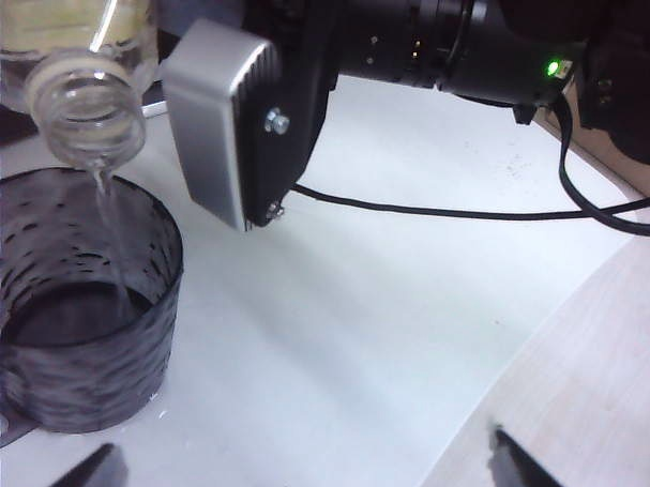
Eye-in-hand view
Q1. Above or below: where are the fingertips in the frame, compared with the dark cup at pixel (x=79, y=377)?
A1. Below.

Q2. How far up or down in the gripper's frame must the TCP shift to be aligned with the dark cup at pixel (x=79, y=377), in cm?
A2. 4.5 cm down.

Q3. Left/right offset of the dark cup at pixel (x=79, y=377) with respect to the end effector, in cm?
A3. 9.1 cm left.

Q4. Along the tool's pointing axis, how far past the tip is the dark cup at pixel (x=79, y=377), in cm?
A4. 6.9 cm.

